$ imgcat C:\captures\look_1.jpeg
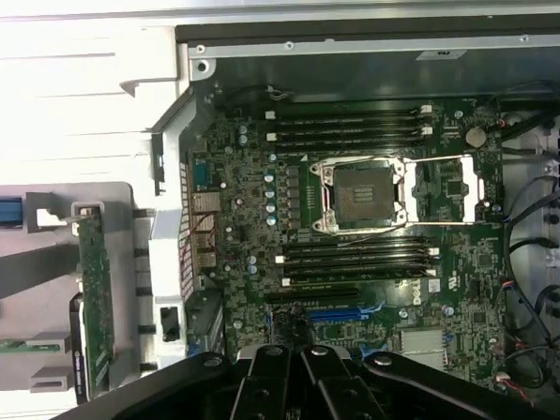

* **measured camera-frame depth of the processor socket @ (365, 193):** 14 inches.
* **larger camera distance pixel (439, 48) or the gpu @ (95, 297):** The gpu @ (95, 297).
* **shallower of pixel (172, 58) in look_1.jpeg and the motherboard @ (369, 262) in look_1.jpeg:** Pixel (172, 58) in look_1.jpeg.
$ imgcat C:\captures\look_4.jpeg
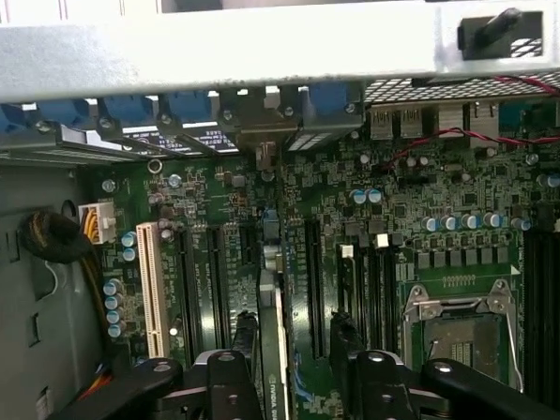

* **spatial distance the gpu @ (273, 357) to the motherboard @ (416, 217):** 5 inches.
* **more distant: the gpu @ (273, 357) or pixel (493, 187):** Pixel (493, 187).
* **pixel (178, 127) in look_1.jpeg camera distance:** 9 inches.
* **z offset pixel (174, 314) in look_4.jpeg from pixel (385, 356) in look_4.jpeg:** 5 inches.
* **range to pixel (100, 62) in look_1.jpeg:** 14 inches.
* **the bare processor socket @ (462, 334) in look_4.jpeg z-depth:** 10 inches.
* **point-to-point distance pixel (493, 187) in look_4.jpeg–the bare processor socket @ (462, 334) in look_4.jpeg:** 4 inches.
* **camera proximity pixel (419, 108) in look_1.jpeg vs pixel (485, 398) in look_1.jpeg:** Pixel (485, 398) in look_1.jpeg.
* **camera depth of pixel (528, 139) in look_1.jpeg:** 15 inches.
